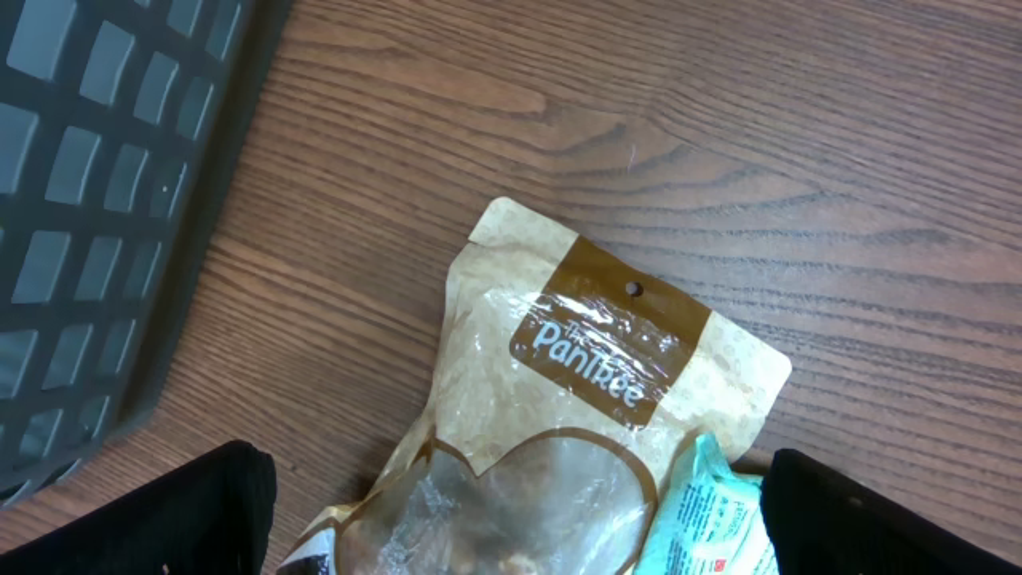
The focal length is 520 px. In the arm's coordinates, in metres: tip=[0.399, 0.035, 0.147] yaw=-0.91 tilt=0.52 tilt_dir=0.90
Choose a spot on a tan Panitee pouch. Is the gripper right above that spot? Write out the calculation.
Tan Panitee pouch: pixel (594, 368)
Spot straight below the gripper: (550, 380)
Error right in the image: about 0.019 m
Error up in the image: about 0.005 m
Image right, in the arm's axes = (cos(yaw), sin(yaw)) = (cos(-0.91), sin(-0.91)) = (0.614, -0.790)
Image up, in the arm's axes = (-sin(yaw), cos(yaw)) = (0.790, 0.614)
Move = error right * image right + error up * image up = 0.019 * (0.614, -0.790) + 0.005 * (0.790, 0.614) = (0.016, -0.012) m
Target = tip + move = (0.399, 0.035) + (0.016, -0.012) = (0.415, 0.023) m
Length of the move = sqrt(0.016^2 + (-0.012)^2) = 0.02000 m
Lined up (within 0.02 m)? 0.02000 >= 0.02, so no
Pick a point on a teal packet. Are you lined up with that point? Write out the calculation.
Teal packet: pixel (708, 537)
Spot straight below the gripper: (550, 380)
Error right in the image: about 0.064 m
Error up in the image: about -0.060 m
Image right, in the arm's axes = (cos(yaw), sin(yaw)) = (cos(-0.91), sin(-0.91)) = (0.614, -0.790)
Image up, in the arm's axes = (-sin(yaw), cos(yaw)) = (0.790, 0.614)
Move = error right * image right + error up * image up = 0.064 * (0.614, -0.790) + (-0.060) * (0.790, 0.614) = (-0.008, -0.087) m
Target = tip + move = (0.399, 0.035) + (-0.008, -0.087) = (0.391, -0.052) m
Length of the move = sqrt((-0.008)^2 + (-0.087)^2) = 0.087 m
Lined up (within 0.02 m)? 0.087 >= 0.02, so no
